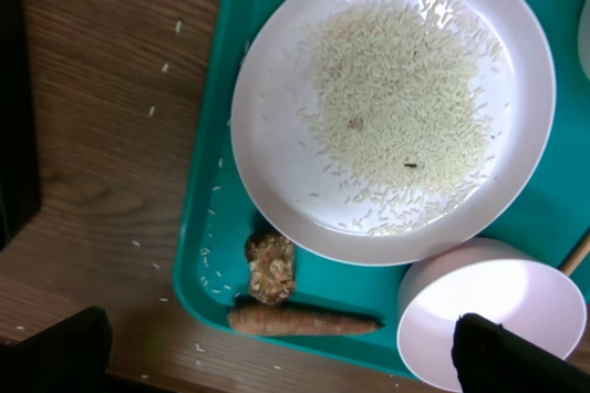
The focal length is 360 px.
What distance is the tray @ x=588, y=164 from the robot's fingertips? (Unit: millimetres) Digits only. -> 252
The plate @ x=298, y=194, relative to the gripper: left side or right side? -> right
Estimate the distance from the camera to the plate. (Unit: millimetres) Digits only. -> 250
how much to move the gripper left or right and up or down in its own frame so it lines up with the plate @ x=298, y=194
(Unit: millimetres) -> right: 11, down: 34
